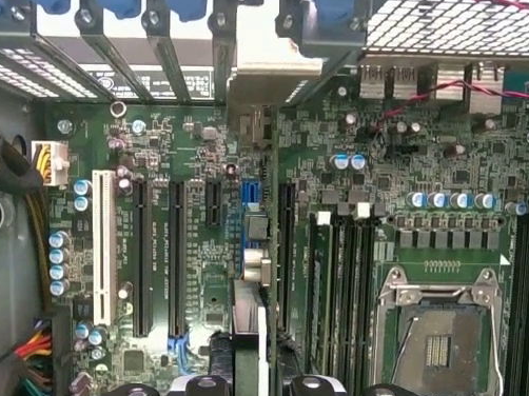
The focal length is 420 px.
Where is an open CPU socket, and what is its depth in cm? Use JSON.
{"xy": [439, 342], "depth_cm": 24.8}
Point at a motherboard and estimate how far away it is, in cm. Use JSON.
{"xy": [208, 152], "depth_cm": 23.5}
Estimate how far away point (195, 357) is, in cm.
24.5
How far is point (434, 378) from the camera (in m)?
0.248
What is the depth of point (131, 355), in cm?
24.3
